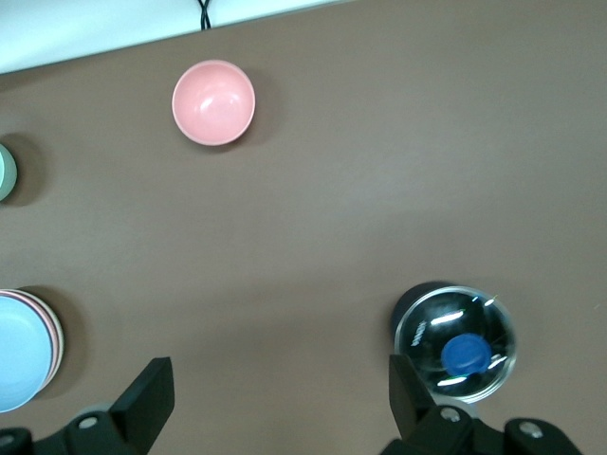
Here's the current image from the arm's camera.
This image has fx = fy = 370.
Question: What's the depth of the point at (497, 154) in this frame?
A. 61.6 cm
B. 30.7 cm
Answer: A

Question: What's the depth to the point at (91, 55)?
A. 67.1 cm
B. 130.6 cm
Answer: A

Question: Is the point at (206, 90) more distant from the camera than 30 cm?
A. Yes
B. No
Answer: A

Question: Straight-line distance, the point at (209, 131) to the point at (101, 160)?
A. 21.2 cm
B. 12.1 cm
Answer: A

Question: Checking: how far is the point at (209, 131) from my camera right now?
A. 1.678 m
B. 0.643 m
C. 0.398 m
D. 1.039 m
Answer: B

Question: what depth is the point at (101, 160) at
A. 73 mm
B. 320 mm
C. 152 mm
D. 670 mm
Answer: D

